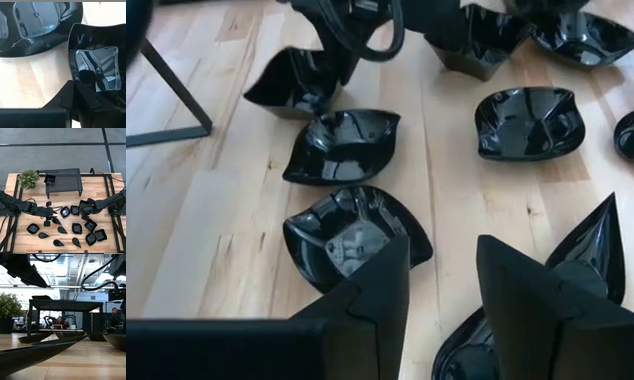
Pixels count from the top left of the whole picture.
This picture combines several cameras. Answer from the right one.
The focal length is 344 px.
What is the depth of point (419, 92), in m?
0.358
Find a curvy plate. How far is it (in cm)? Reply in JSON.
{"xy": [355, 235], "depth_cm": 24.9}
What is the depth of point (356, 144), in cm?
29.8
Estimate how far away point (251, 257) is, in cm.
27.0
